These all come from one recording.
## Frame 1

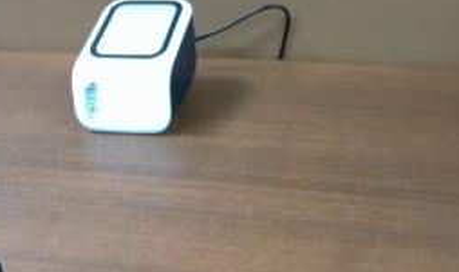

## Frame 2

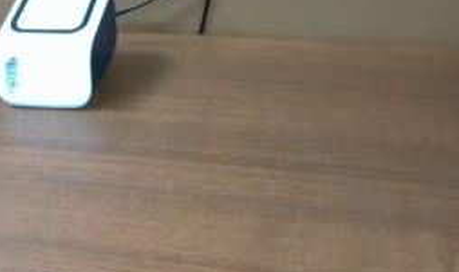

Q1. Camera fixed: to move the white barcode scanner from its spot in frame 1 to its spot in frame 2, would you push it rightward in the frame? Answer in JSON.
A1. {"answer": "no"}

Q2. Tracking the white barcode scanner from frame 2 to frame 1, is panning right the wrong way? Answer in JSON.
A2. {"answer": "no"}

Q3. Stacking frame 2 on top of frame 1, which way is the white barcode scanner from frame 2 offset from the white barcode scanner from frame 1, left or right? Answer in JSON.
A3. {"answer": "left"}

